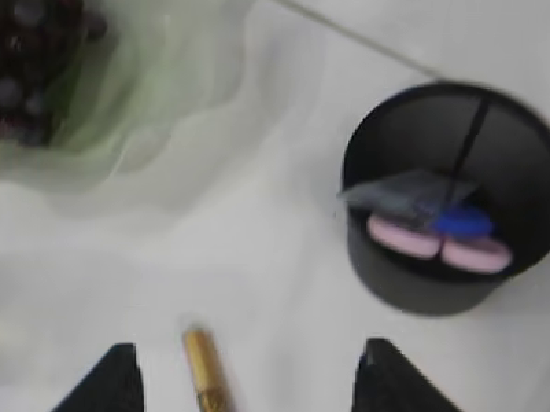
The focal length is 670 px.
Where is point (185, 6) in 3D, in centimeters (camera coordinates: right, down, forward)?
(-5.0, -11.1, 37.7)

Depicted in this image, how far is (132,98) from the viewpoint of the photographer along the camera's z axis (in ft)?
1.288

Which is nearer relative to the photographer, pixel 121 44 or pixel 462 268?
pixel 462 268

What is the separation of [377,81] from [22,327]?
23.7 centimetres

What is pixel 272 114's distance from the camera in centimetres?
38.1

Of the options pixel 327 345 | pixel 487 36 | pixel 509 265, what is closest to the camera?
pixel 509 265

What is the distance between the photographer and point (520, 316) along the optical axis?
0.332 meters

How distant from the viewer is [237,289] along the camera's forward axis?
0.352 m

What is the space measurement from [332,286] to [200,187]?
0.300 ft

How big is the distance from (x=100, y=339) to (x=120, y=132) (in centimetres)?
11.5

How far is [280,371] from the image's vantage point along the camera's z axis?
33.7cm

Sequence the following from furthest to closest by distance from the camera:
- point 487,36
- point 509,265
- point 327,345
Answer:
point 487,36, point 327,345, point 509,265

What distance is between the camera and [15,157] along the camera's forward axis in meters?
0.374

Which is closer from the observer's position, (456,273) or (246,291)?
(456,273)

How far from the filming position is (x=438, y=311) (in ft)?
1.063

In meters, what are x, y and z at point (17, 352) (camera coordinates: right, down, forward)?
(-0.138, 0.078, 0.356)

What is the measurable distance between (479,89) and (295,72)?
147 mm

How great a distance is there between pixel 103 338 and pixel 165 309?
0.036 metres

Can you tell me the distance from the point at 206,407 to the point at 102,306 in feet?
0.264

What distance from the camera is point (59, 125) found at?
379 millimetres

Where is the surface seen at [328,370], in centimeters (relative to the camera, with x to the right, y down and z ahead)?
(2.7, 8.2, 33.5)

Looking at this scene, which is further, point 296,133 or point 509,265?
point 296,133

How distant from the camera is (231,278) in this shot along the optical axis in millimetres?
355
